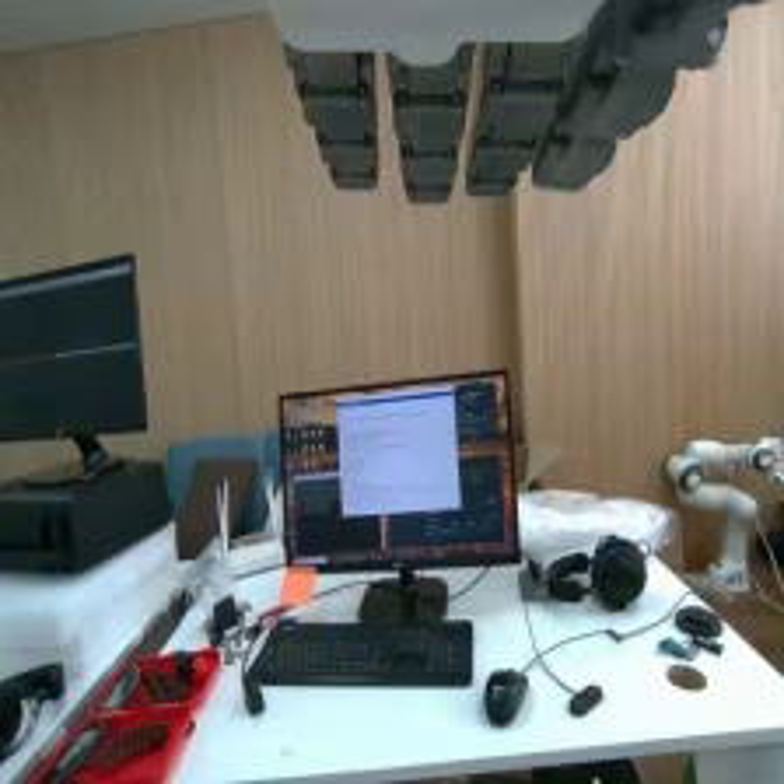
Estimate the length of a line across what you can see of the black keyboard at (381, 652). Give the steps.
Physical size: about 43.0 cm
Edge pixels: (260, 652), (470, 652)
Size in pixels = 470 - 260 = 210 px
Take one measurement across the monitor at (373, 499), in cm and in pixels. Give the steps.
Physical size: about 52.4 cm
Edge pixels: (286, 505), (513, 490)
Size in pixels = sqrt((513 - 286)^2 + (505 - 490)^2) = 227 px
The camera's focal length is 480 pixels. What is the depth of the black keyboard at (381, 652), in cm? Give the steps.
Depth = focal length * physical size / size in pixels = 480 * 43.0 / 210 = 98.3 cm
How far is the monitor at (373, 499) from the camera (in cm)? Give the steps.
Depth = focal length * physical size / size in pixels = 480 * 52.4 / 227 = 110.8 cm
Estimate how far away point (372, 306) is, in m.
2.727
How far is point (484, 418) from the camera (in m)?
1.059
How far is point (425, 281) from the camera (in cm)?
271.7
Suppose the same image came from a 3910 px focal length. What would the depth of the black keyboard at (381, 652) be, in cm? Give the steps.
Depth = focal length * physical size / size in pixels = 3910 * 43.0 / 210 = 800.6 cm
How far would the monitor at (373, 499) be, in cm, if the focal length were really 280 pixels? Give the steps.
Depth = focal length * physical size / size in pixels = 280 * 52.4 / 227 = 64.6 cm
